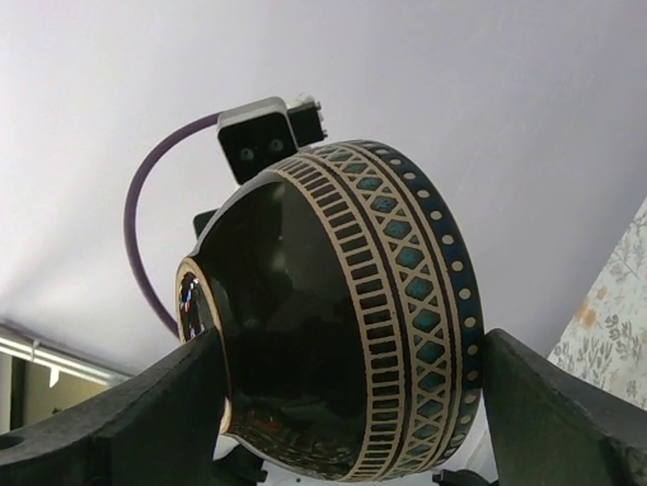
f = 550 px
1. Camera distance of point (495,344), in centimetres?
12.2 centimetres
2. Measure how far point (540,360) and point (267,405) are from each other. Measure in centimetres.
6.8 centimetres
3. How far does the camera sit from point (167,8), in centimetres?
73.4 centimetres
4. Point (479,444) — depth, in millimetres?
892 millimetres
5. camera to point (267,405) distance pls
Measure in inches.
5.4 inches
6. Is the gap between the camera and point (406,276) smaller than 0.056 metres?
no
